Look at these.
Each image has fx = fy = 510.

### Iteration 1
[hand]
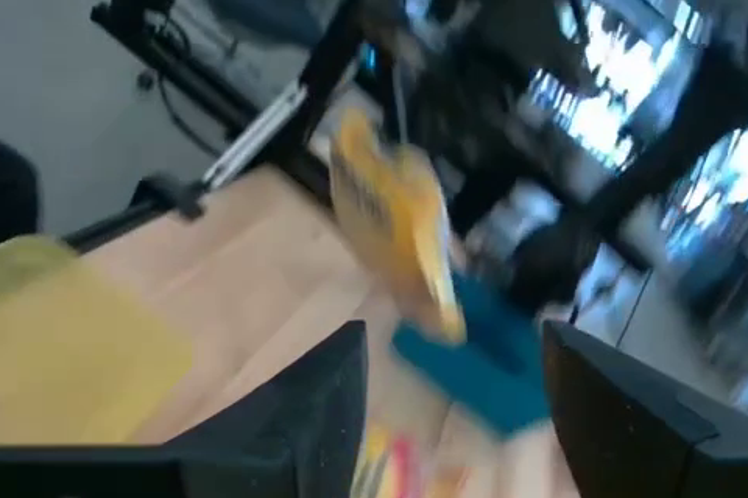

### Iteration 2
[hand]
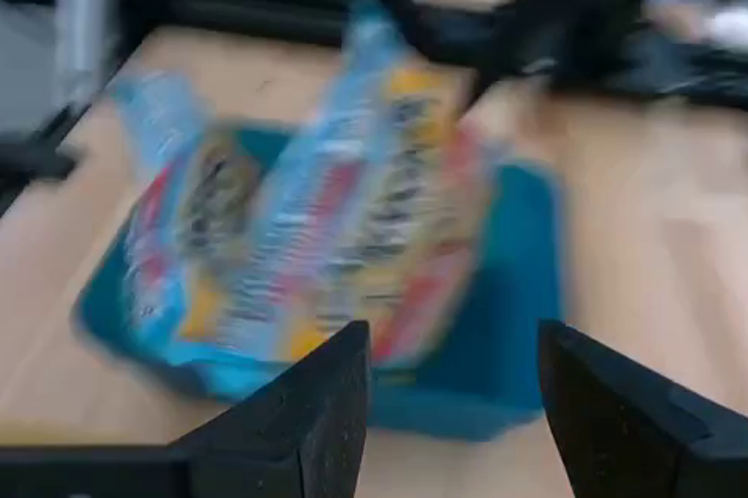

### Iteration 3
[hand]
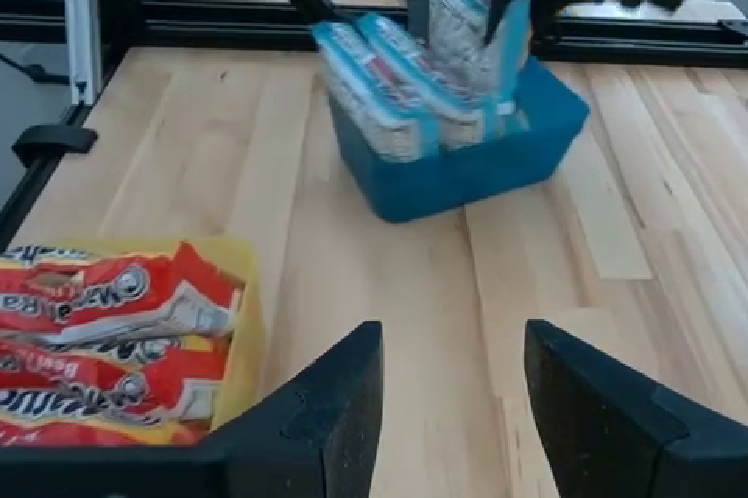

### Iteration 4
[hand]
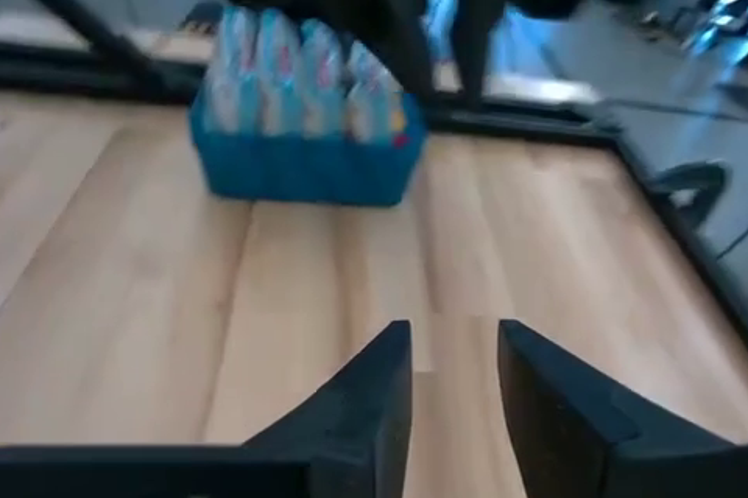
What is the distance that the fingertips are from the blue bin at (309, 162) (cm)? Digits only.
31.7

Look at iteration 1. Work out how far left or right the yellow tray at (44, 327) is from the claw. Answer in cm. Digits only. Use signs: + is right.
-25.3

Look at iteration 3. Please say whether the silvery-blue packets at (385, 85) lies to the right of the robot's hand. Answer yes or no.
No.

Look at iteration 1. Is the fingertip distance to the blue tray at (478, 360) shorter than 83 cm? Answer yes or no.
Yes.

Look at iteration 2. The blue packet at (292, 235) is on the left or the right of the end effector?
left

